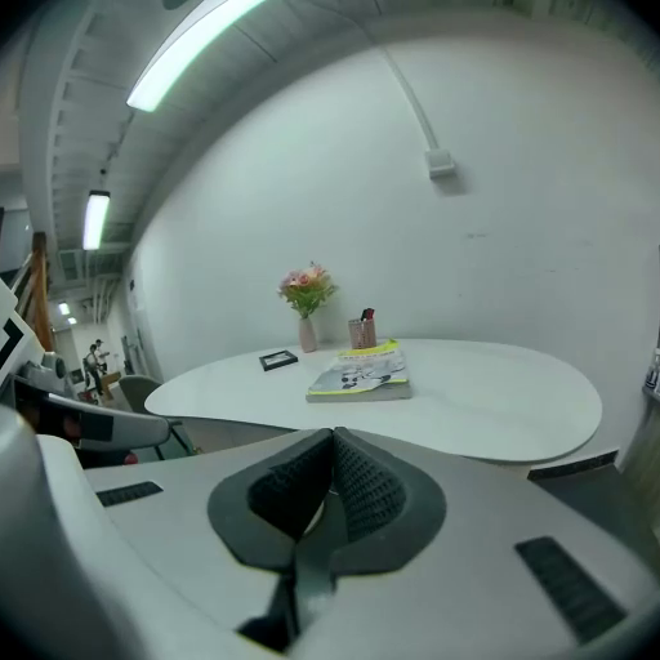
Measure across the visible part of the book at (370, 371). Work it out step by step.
Actual size ≈ 18.7 cm
Opposite edges: (318, 378), (405, 368)
Size in pixels = sqrt((405 - 318)^2 + (378 - 368)^2) = 88 px
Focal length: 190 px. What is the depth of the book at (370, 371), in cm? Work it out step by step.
Distance = focal length * actual size / size in pixels = 190 * 18.7 / 88 = 40.4 cm
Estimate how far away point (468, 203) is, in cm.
50.2
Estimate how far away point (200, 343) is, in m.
1.340
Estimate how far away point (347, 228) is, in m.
0.706
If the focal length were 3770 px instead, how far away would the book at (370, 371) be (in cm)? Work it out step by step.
Distance = focal length * actual size / size in pixels = 3770 * 18.7 / 88 = 801.1 cm
